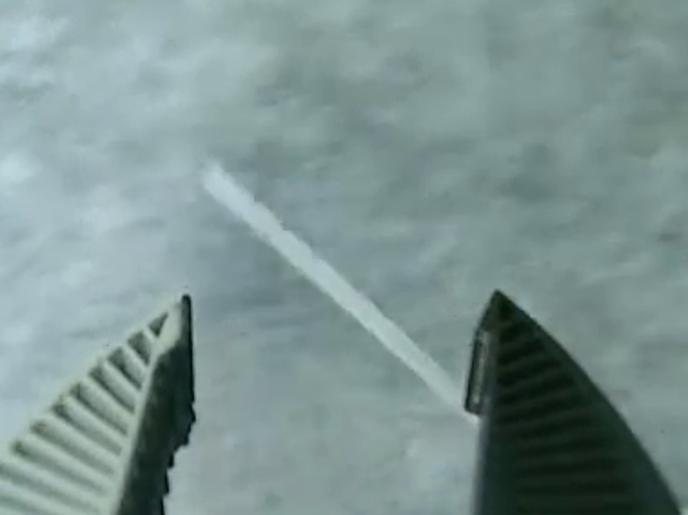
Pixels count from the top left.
Q1. When you look at this photo, can you tell me which of the two, the surface at (149, 325) or the surface at (231, 359), is positioned farther away from the camera that took it?
A1. The surface at (231, 359).

Q2. Calculate the distance from the surface at (200, 256) to the surface at (438, 6). No need to be exact. Write numbers in words.
A2. Six centimetres.

Q3. How far from the camera would you say the surface at (255, 356) is? No need to be exact. Write numbers in words.
A3. Fifteen centimetres.

Q4. How far away does the surface at (461, 300) sit from the point where this was shot? No need to be exact. Write numbers in words.
A4. Fourteen centimetres.

